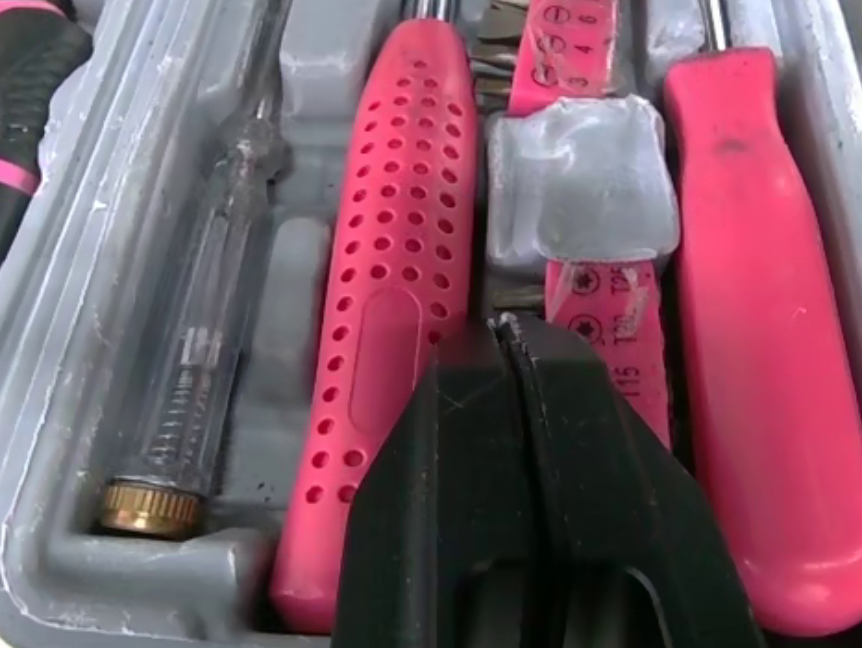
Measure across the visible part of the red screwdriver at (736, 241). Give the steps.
True size ≈ 2.0 cm
Edge pixels: (677, 255), (818, 224)
Apparent size = √((818 - 677)² + (255 - 224)²) = 144 px
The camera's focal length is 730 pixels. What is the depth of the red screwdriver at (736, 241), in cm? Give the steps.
Distance = focal length × true size / apparent size = 730 × 2.0 / 144 = 10.1 cm
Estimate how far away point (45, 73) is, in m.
0.12
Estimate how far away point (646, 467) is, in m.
0.06
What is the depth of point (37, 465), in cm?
8.8
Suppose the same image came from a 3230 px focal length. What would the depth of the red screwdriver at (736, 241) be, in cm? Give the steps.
Distance = focal length × true size / apparent size = 3230 × 2.0 / 144 = 44.9 cm
